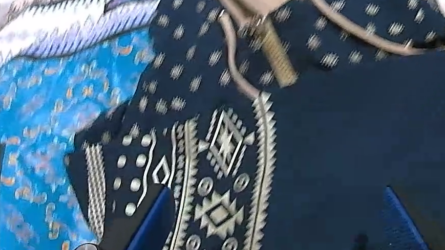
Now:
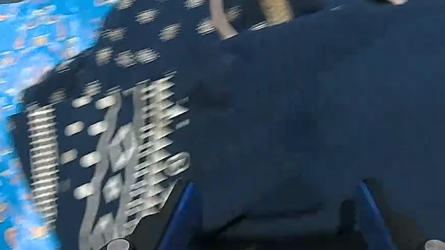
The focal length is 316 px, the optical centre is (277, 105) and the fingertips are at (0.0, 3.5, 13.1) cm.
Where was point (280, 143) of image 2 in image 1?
[283, 169]
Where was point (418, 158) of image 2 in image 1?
[397, 175]
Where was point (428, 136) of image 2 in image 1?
[407, 156]
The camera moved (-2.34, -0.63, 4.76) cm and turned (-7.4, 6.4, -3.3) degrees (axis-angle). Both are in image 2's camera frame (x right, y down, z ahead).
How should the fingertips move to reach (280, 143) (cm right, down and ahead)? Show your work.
Same point in image 1: (283, 169)
Lens distortion: small
Without the rotation = (283, 169) rotated by (7.4, -6.4, 3.3) degrees = (245, 127)
Shift in x = 245 - 280 = -35 px
Pixels from centre = 245 - 277 = -32 px
Depth = (focal length * move right - pixels from centre * move ahead) / shift = (316 * (-2.34) - (-32) * 4.76) / (-35) = (-739.44 - (-152.32)) / (-35) = -587.12 / (-35) = 16.8 cm
Right of the camera = (x - centre x) * depth / focal length = (280 - 277) * 16.8 / 316 = 0.2 cm
Down from the camera = (y - centre y) * depth / focal length = (143 - 105) * 16.8 / 316 = 2.0 cm
Offset = (right, down, depth) - fingertips = (0.2, 2.0, 16.8) - (0.0, 3.5, 13.1) = (0.2, -1.5, 3.7) cm
Would closing now pinch that exact spot? no
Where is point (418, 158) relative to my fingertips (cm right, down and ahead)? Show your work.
Same point in image 1: (397, 175)
Lens distortion: significant, but it mostly cancels in the depth
Without the rotation = (397, 175) rotated by (7.4, -6.4, 3.3) degrees = (353, 137)
Shift in x = 353 - 418 = -65 px
Pixels from centre = 353 - 277 = 76 px
Depth = (focal length * move right - pixels from centre * move ahead) / shift = (316 * (-2.34) - 76 * 4.76) / (-65) = (-739.44 - 361.76) / (-65) = -1101.2 / (-65) = 16.9 cm
Right of the camera: about 8.2 cm
Down from the camera: about 3.1 cm
Offset = (right, down, depth) - fingertips = (8.2, 3.1, 16.9) - (0.0, 3.5, 13.1) = (8.2, -0.4, 3.8) cm
Would closing now pinch that exact spot? no
